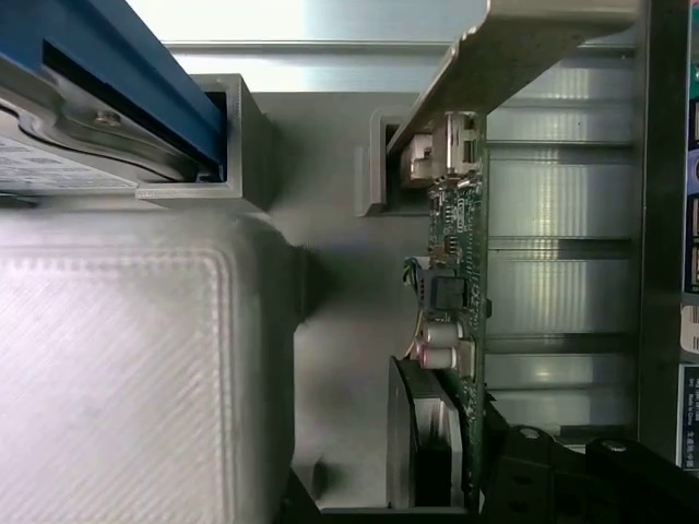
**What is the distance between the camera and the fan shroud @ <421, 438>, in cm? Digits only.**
10.0

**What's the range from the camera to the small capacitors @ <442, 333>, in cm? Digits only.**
10.4

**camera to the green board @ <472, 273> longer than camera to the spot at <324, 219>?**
No

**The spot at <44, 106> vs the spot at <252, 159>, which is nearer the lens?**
spot at <44, 106>

